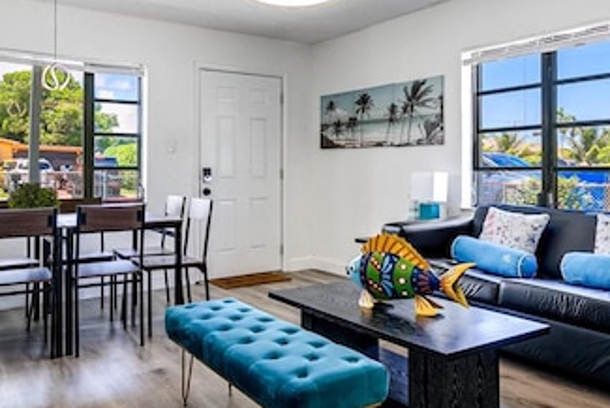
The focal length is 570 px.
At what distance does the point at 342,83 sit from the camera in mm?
5935

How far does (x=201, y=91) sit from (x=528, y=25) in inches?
123

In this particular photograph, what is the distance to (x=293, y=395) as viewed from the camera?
6.00 feet

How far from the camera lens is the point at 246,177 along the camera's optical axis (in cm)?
605

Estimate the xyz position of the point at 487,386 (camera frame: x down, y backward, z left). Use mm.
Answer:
(801, -2550, -808)

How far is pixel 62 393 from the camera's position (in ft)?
9.69

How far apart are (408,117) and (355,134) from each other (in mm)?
776

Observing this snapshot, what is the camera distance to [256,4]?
192 inches

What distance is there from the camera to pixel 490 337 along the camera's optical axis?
2.28 metres

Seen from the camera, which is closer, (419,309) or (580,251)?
(419,309)

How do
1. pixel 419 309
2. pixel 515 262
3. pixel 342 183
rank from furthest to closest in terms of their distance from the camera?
1. pixel 342 183
2. pixel 515 262
3. pixel 419 309

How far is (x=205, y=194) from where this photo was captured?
18.8ft

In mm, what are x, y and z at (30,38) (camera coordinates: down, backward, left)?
(-1405, -4782, 2316)

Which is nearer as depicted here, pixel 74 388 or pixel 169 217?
pixel 74 388

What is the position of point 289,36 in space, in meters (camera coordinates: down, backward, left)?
(-1.81, -6.05, 0.16)

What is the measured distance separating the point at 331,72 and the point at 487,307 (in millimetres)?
3504

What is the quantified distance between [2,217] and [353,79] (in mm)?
3618

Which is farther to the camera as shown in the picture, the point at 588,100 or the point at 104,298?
the point at 104,298

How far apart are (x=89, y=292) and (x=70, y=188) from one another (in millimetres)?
932

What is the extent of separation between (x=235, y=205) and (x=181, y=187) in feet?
2.20

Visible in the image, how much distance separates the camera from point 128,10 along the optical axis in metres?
5.03

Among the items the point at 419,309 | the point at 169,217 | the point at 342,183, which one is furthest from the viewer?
the point at 342,183

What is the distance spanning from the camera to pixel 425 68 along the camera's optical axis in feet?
16.2
